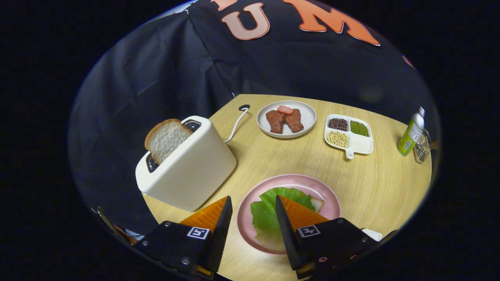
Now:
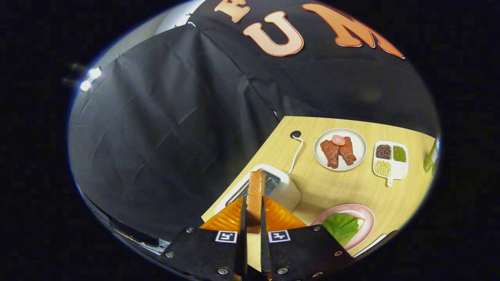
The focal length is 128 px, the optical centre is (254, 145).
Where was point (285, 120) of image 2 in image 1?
[238, 96]
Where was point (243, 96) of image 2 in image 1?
[205, 75]
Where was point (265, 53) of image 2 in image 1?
[233, 37]
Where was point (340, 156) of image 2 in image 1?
[285, 124]
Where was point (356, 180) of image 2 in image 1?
[304, 148]
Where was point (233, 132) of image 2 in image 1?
[188, 109]
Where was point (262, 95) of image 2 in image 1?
[222, 76]
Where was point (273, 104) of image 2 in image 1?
[232, 85]
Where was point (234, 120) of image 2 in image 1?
[190, 98]
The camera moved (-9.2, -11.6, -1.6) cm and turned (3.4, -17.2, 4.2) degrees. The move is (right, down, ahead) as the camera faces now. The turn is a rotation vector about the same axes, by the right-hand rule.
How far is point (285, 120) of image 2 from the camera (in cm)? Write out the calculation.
Same point in image 1: (238, 96)
Lens distortion: too large to triangulate
Estimated depth ≈ 78.2 cm
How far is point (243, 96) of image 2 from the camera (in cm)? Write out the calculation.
Same point in image 1: (205, 75)
Lens distortion: too large to triangulate
Estimated depth ≈ 96.9 cm
